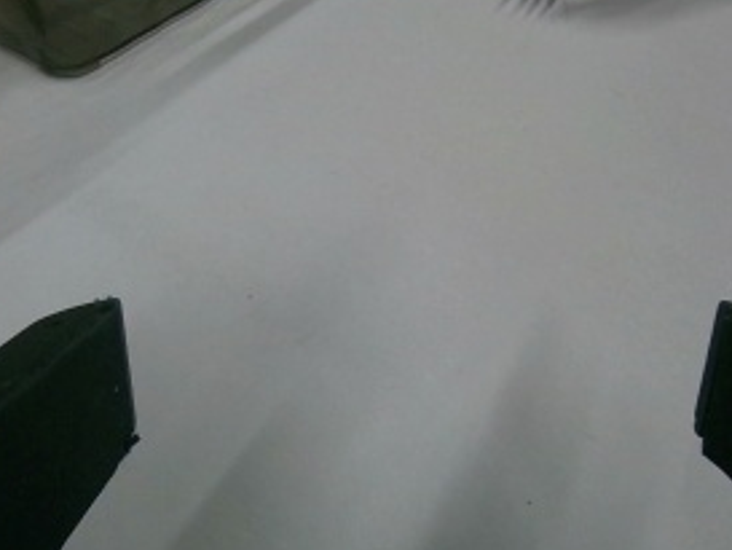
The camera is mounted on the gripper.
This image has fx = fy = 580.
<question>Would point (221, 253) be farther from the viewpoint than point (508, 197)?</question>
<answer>no</answer>
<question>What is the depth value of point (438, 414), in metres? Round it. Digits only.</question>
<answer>0.14</answer>
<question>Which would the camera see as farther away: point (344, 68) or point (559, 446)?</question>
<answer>point (344, 68)</answer>
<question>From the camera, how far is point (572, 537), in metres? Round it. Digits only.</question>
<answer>0.12</answer>
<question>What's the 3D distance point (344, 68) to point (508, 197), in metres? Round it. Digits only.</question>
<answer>0.08</answer>
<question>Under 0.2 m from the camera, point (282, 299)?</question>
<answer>yes</answer>
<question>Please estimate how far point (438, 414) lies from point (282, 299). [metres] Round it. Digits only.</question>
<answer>0.05</answer>
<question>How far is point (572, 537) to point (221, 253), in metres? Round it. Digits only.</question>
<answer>0.11</answer>
